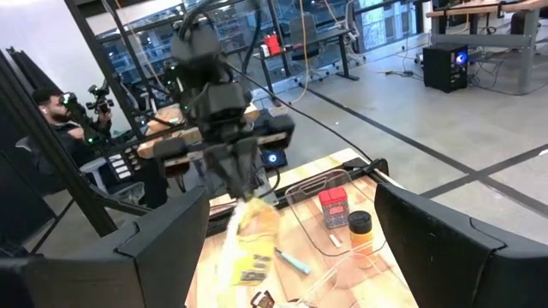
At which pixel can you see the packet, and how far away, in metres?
[249, 233], 0.305 metres

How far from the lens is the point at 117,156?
1.774 metres

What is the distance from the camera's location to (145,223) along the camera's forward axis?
2.96 inches

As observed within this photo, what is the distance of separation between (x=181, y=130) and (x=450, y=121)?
2.495 m

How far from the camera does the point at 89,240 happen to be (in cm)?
256.7

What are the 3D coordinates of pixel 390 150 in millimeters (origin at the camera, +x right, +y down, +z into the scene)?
(1068, -18, 2531)

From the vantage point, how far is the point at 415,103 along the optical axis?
10.733 ft

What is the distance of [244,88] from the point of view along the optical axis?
342 mm

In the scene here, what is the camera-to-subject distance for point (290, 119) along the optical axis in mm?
390

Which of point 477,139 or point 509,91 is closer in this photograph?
point 477,139

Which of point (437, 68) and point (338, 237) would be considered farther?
point (437, 68)

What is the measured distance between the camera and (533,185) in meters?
1.732

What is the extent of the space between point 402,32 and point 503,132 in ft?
11.005

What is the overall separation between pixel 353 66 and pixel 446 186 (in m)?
3.860

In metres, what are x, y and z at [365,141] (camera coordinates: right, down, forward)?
(0.929, -0.105, 2.796)

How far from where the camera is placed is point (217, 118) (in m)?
0.351

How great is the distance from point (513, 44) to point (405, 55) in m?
2.304
